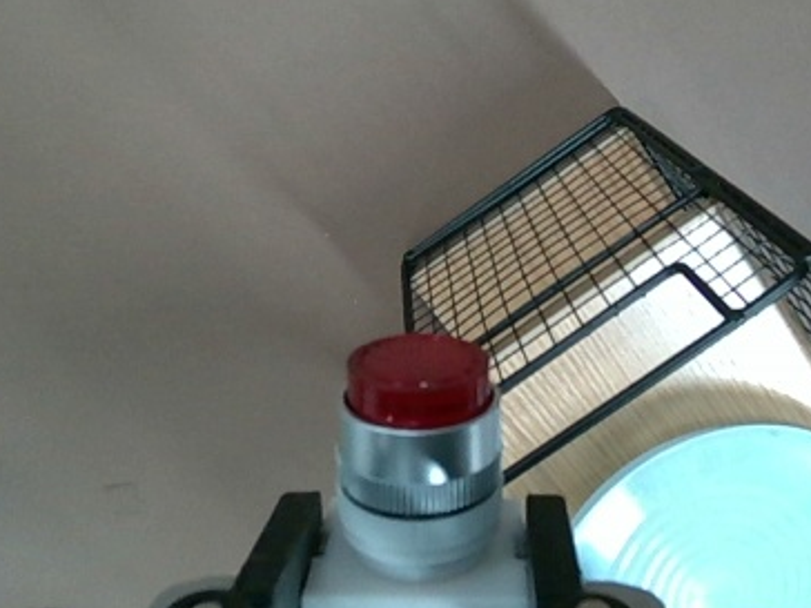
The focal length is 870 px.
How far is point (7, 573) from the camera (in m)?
0.56
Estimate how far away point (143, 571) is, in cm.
56.9
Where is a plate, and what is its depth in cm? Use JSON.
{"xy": [758, 517], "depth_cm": 40.3}
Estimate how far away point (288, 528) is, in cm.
14.5
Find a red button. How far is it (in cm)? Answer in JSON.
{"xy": [411, 381], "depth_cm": 13.5}
